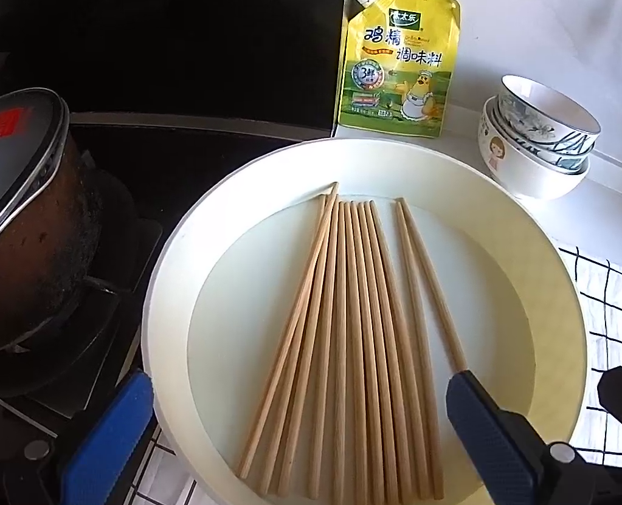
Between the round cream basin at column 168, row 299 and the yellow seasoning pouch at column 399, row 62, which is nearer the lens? round cream basin
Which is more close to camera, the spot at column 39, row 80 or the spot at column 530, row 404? spot at column 530, row 404
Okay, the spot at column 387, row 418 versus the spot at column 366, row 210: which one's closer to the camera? spot at column 387, row 418
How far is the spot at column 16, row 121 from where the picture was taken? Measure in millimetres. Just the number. 172
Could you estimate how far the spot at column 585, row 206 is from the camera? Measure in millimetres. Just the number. 389
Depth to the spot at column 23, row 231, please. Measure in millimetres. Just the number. 158
